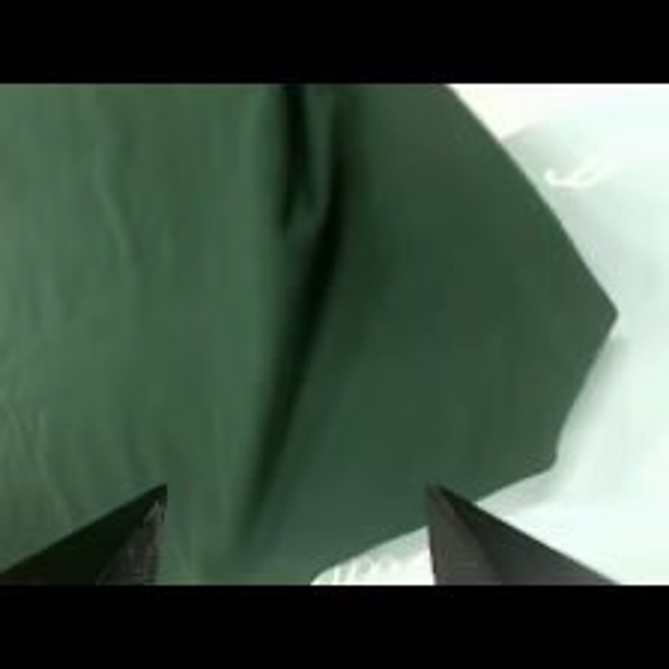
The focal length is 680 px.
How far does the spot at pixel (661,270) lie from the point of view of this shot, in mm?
~203 millimetres.

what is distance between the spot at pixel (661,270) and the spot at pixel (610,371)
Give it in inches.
~1.4 inches.

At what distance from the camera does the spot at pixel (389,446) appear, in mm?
~271 millimetres.

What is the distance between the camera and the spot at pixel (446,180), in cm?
~23.1 centimetres.

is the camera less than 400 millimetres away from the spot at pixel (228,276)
Yes.

